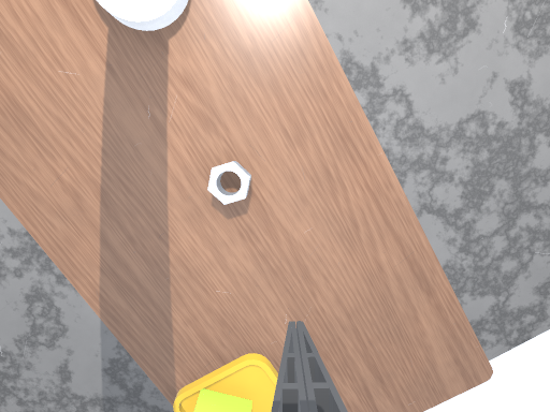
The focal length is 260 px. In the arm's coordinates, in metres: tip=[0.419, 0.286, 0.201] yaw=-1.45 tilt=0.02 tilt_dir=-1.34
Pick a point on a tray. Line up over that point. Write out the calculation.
Tray: pixel (235, 382)
Going straight down, the gripper lands at: (282, 240)
Error right in the image ≈ -0.060 m
Error up in the image ≈ -0.182 m
Image right, in the arm's axes = (cos(yaw), sin(yaw)) = (cos(-1.45), sin(-1.45)) = (0.121, -0.993)
Image up, in the arm's axes = (-sin(yaw), cos(yaw)) = (0.993, 0.121)
Move = error right * image right + error up * image up = -0.060 * (0.121, -0.993) + (-0.182) * (0.993, 0.121) = (-0.188, 0.038) m
Goal = tip + move = (0.419, 0.286) + (-0.188, 0.038) = (0.231, 0.324) m
Length of the move = sqrt((-0.188)^2 + 0.038^2) = 0.192 m
Already lined up (within 0.02 m)? 0.192 >= 0.02, so no
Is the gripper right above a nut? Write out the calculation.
Nut: pixel (219, 189)
Going straight down, the gripper lands at: (282, 240)
Error right in the image ≈ -0.064 m
Error up in the image ≈ 0.061 m
Image right, in the arm's axes = (cos(yaw), sin(yaw)) = (cos(-1.45), sin(-1.45)) = (0.121, -0.993)
Image up, in the arm's axes = (-sin(yaw), cos(yaw)) = (0.993, 0.121)
Move = error right * image right + error up * image up = -0.064 * (0.121, -0.993) + 0.061 * (0.993, 0.121) = (0.053, 0.071) m
Goal = tip + move = (0.419, 0.286) + (0.053, 0.071) = (0.472, 0.357) m
Length of the move = sqrt(0.053^2 + 0.071^2) = 0.089 m
Lined up (within 0.02 m)? 0.089 >= 0.02, so no
